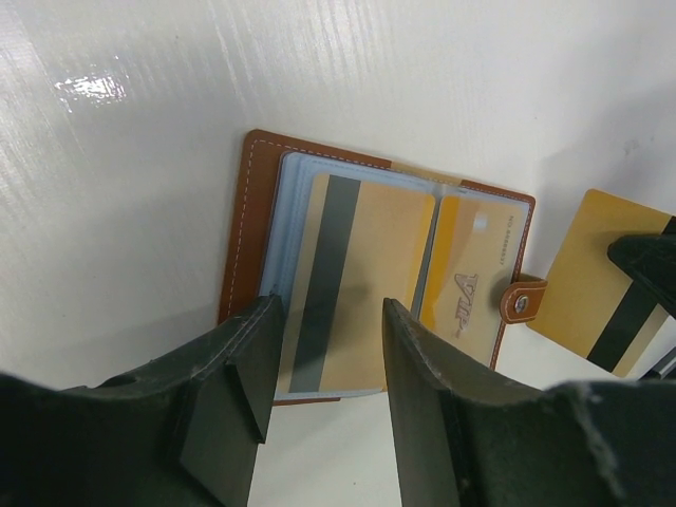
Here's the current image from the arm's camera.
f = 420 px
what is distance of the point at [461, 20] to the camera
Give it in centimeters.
16
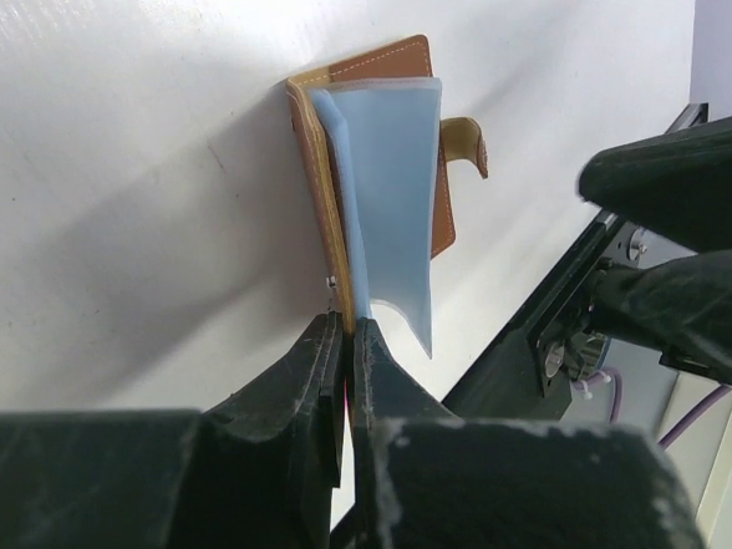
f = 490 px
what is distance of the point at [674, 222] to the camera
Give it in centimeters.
14
